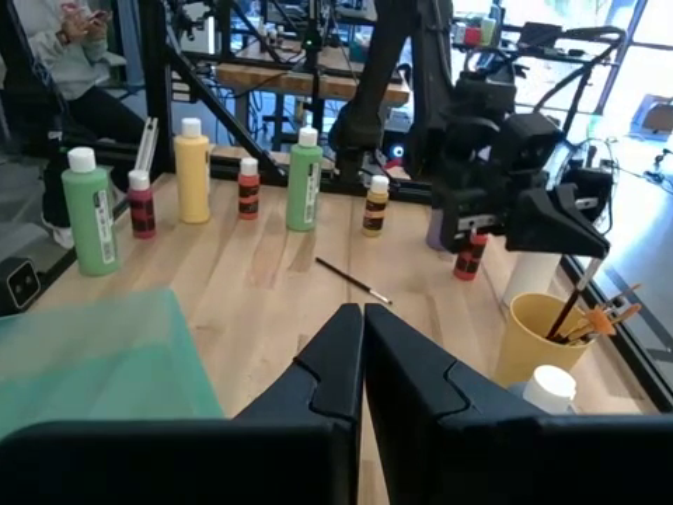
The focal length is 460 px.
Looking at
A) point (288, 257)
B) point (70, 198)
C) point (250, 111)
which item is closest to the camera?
point (70, 198)

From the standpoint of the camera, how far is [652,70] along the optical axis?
4257 mm

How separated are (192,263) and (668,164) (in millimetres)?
4390

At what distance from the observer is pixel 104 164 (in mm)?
882

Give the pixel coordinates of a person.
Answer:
(93, 41)

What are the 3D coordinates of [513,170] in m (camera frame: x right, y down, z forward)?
(0.165, -0.076, 0.425)

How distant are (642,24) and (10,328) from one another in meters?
4.943

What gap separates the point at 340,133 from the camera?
2.700 ft

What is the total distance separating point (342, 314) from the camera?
9.9 centimetres

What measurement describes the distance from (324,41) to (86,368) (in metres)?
1.661

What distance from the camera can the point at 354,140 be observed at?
0.816 metres

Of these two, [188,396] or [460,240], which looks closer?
[460,240]

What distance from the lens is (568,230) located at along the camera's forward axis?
1.248 ft

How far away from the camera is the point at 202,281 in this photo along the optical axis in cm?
60.5

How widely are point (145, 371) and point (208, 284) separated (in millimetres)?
161

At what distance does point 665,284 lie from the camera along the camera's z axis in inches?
92.97

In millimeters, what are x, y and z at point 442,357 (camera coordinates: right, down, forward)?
(18, 17, 77)
